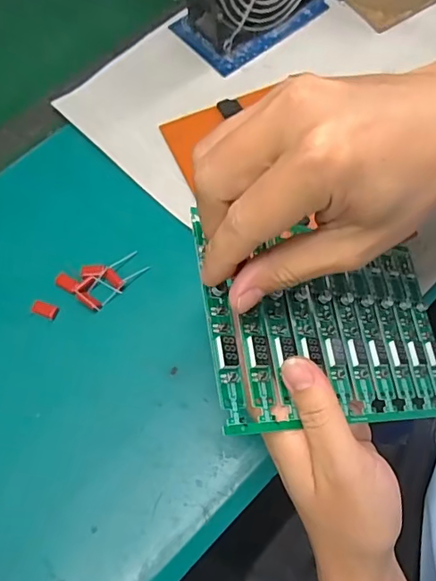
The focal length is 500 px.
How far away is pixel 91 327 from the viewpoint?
349 mm

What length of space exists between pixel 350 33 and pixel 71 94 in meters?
0.239

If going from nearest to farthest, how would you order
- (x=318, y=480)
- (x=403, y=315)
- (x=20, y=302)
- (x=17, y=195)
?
1. (x=318, y=480)
2. (x=403, y=315)
3. (x=20, y=302)
4. (x=17, y=195)

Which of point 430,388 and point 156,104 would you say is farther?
point 156,104

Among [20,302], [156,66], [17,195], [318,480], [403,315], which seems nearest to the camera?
[318,480]

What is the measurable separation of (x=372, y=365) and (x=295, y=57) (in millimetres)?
283

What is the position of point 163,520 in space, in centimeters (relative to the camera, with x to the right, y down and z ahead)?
(-3.2, 13.8, 28.8)

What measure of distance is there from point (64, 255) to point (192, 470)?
0.178 metres

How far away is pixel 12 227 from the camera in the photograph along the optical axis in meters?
0.387

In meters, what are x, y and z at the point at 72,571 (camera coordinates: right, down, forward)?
(-0.083, 0.163, 0.279)

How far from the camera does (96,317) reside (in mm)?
351

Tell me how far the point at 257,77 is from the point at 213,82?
36mm

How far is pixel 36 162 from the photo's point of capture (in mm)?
413

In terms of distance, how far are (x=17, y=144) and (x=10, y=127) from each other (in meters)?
0.017

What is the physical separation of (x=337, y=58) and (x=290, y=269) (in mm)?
284

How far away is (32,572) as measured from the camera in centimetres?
28.1

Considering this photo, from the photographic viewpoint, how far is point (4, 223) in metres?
0.389

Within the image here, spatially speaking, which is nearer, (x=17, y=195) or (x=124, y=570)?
(x=124, y=570)

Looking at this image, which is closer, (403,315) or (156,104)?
(403,315)

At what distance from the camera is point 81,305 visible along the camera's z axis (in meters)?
0.356

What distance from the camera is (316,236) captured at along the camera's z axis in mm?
227

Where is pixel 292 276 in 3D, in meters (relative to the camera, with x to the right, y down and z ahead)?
(0.036, -0.005, 0.234)

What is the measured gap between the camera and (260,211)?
0.209 metres
